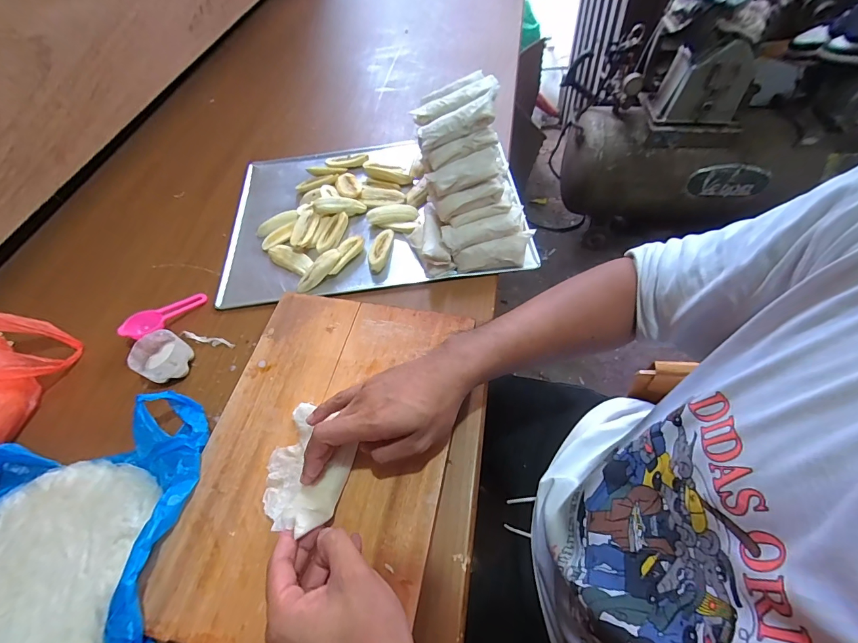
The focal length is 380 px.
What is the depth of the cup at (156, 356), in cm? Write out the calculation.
Opposite edges: (135, 341), (188, 372)
Real span ≈ 7.5 cm
Apparent span = √((188 − 135)² + (372 − 341)²) = 61 px
Depth = focal length × real span ÷ apparent span = 380 × 7.5 ÷ 61 = 46.7 cm
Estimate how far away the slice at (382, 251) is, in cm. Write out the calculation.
Opposite edges: (389, 229), (373, 274)
Real span ≈ 6.9 cm
Apparent span = √((389 − 373)² + (274 − 229)²) = 48 px
Depth = focal length × real span ÷ apparent span = 380 × 6.9 ÷ 48 = 54.6 cm
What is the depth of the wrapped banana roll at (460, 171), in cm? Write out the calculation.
Opposite edges: (428, 188), (502, 157)
Real span ≈ 10.1 cm
Apparent span = √((502 − 428)² + (188 − 157)²) = 80 px
Depth = focal length × real span ÷ apparent span = 380 × 10.1 ÷ 80 = 48.0 cm
